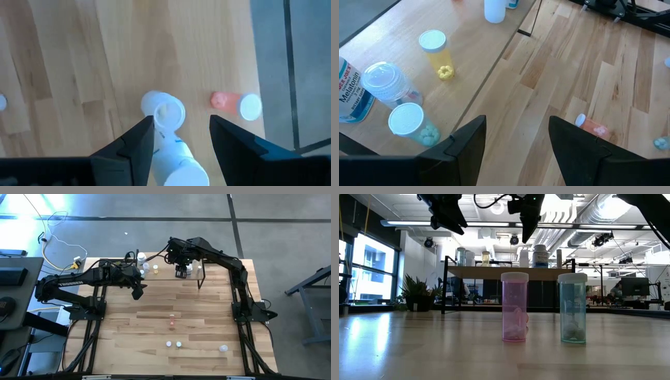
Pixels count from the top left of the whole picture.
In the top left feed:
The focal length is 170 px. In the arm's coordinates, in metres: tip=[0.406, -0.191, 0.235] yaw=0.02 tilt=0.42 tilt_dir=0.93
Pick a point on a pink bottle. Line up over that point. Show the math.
Pink bottle: pixel (233, 103)
Spot straight below the gripper: (170, 114)
Error right in the picture ~ 0.073 m
Error up in the picture ~ 0.007 m
Picture right, in the arm's axes = (cos(yaw), sin(yaw)) = (cos(0.02), sin(0.02)) = (1.000, 0.020)
Picture up, in the arm's axes = (-sin(yaw), cos(yaw)) = (-0.020, 1.000)
Move = error right * picture right + error up * picture up = 0.073 * (1.000, 0.020) + 0.007 * (-0.020, 1.000) = (0.073, 0.008) m
Target = tip + move = (0.406, -0.191) + (0.073, 0.008) = (0.479, -0.183) m
Length of the move = sqrt(0.073**2 + 0.008**2) = 0.073 m
Lined up already (within 0.02 m)? 0.073 >= 0.02, so no
